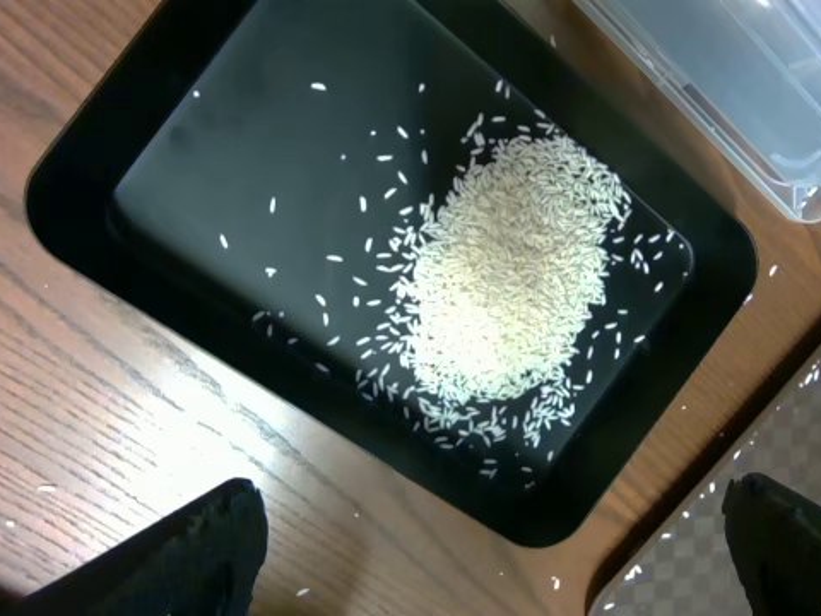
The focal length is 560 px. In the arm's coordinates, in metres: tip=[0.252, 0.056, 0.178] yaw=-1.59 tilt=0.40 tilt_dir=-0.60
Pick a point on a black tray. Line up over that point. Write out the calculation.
Black tray: pixel (204, 134)
Going straight down, the gripper lands at: (403, 332)
Error right in the picture ≈ -0.087 m
Error up in the picture ≈ 0.091 m
Picture right, in the arm's axes = (cos(yaw), sin(yaw)) = (cos(-1.59), sin(-1.59)) = (-0.019, -1.000)
Picture up, in the arm's axes = (-sin(yaw), cos(yaw)) = (1.000, -0.019)
Move = error right × picture right + error up × picture up = -0.087 × (-0.019, -1.000) + 0.091 × (1.000, -0.019) = (0.093, 0.085) m
Target = tip + move = (0.252, 0.056) + (0.093, 0.085) = (0.345, 0.141) m
Length of the move = √(0.093² + 0.085²) = 0.126 m
Already lined up (within 0.02 m)? 0.126 ≥ 0.02, so no
